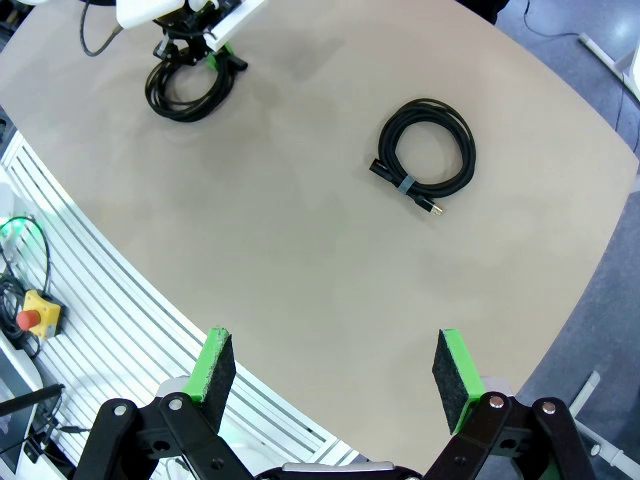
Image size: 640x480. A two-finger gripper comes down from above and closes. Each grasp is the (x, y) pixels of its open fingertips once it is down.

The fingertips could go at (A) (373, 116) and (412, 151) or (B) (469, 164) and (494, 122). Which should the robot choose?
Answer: A

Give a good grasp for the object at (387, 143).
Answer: [[379, 120], [408, 139]]

